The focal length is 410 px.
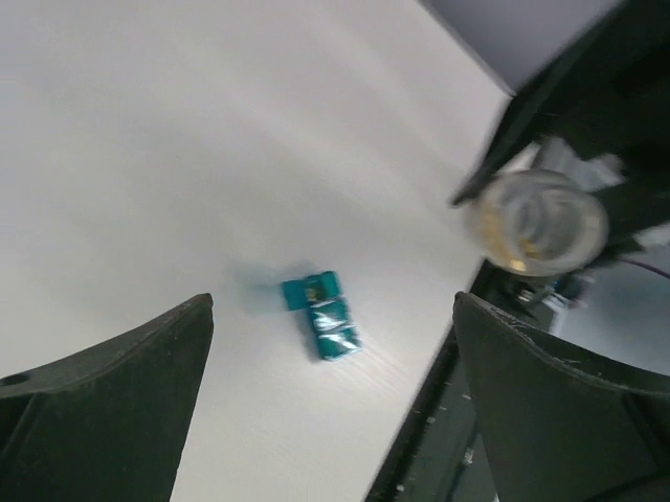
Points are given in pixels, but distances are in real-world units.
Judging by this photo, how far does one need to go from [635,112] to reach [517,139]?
5.6 cm

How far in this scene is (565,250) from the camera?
16.7cm

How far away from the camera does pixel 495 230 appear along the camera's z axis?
0.18 metres

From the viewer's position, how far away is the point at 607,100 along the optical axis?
0.20 metres

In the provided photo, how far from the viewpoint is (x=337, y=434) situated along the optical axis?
408mm

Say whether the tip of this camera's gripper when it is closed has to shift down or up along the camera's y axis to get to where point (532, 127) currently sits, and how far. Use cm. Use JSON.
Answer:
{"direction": "up", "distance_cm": 7.9}

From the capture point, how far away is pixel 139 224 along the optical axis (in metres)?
0.38

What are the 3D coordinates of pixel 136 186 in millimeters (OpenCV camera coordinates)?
(-192, -64, 386)

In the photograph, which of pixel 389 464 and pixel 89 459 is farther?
pixel 389 464

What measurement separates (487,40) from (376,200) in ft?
1.37

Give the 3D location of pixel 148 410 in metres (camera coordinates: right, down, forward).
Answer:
(-0.046, 0.038, 0.098)

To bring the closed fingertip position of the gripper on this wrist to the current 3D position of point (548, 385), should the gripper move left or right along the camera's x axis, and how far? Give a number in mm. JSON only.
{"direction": "right", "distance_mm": 44}

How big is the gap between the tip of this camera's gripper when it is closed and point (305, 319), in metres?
0.28

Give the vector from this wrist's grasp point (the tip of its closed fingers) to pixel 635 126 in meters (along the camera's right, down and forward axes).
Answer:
(0.147, -0.081, 0.049)

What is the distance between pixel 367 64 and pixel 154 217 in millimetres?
356

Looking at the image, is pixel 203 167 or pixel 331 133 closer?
pixel 203 167

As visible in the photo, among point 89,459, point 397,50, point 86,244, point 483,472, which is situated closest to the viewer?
point 89,459

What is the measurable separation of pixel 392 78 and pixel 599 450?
577 millimetres

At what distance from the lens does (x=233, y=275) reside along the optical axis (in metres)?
0.40

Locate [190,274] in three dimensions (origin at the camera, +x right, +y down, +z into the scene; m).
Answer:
(-0.141, 0.019, 0.386)

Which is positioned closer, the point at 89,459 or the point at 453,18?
the point at 89,459

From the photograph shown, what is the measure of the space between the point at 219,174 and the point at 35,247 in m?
0.17

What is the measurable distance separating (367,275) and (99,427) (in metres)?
0.40

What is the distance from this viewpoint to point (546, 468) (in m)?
0.08

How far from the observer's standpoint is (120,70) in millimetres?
408

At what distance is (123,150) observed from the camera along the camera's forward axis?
0.39m

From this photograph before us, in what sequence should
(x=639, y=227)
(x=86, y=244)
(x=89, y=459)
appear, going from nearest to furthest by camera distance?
1. (x=89, y=459)
2. (x=639, y=227)
3. (x=86, y=244)
